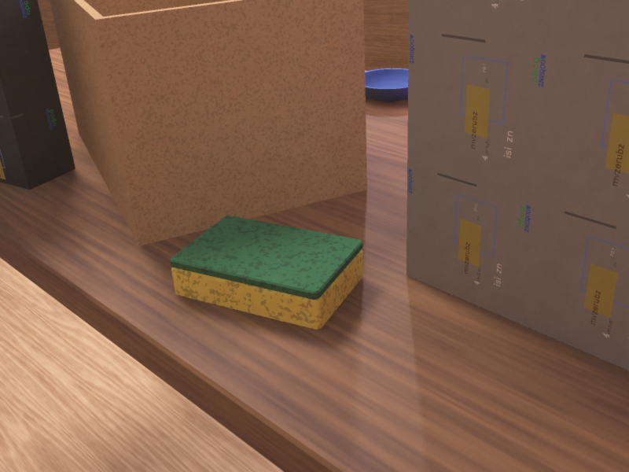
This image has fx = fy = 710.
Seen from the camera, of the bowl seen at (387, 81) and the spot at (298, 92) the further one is the bowl seen at (387, 81).
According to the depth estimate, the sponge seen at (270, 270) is 17.6 inches from the camera.
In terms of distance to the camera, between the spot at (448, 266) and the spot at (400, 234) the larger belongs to the spot at (400, 234).
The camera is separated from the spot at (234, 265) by 17.8 inches.
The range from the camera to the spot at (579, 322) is 15.6 inches.
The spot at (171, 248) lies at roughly 21.2 inches from the camera.
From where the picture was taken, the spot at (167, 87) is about 19.9 inches away.
